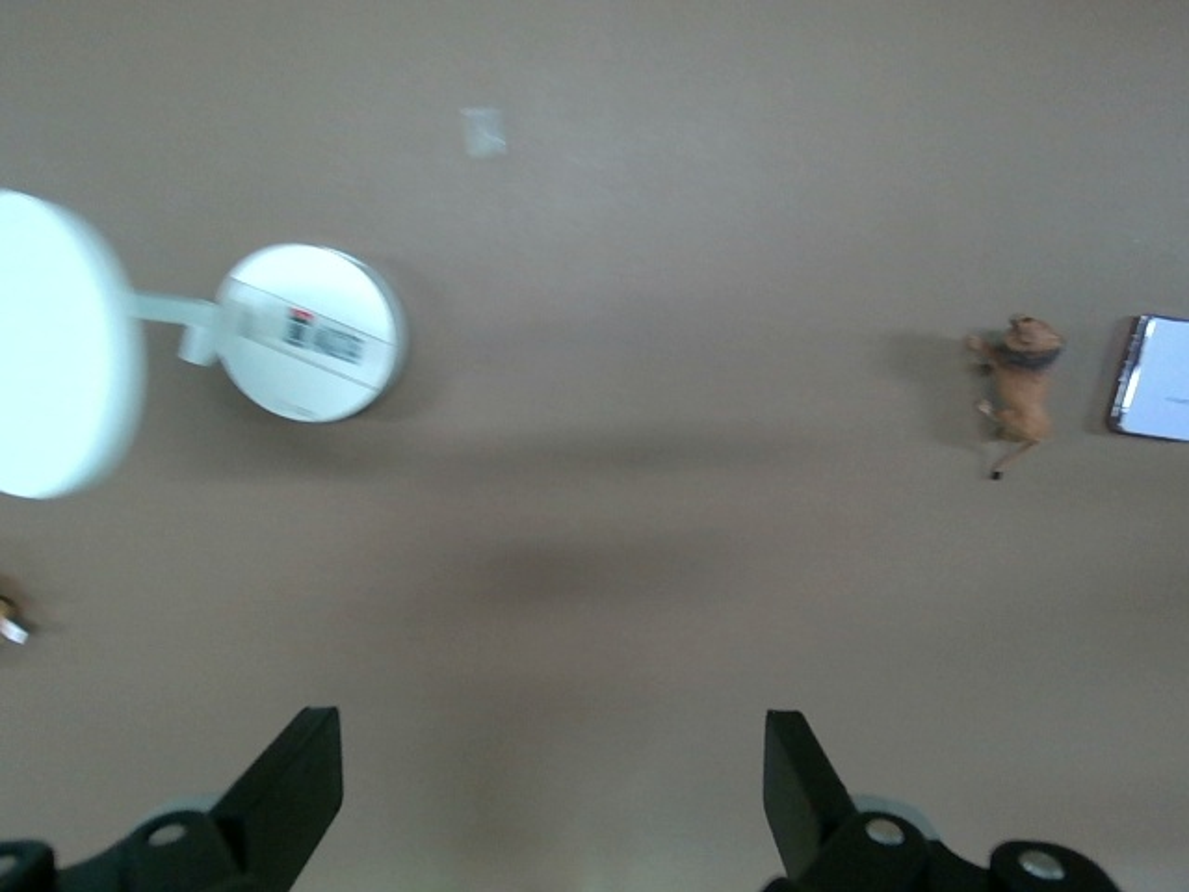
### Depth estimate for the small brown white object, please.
544 mm

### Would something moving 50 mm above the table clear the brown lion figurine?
No

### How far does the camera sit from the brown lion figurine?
482 mm

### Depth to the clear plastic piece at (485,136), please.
487 mm

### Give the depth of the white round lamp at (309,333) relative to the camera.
485 mm

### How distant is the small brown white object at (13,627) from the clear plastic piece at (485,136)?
510 mm

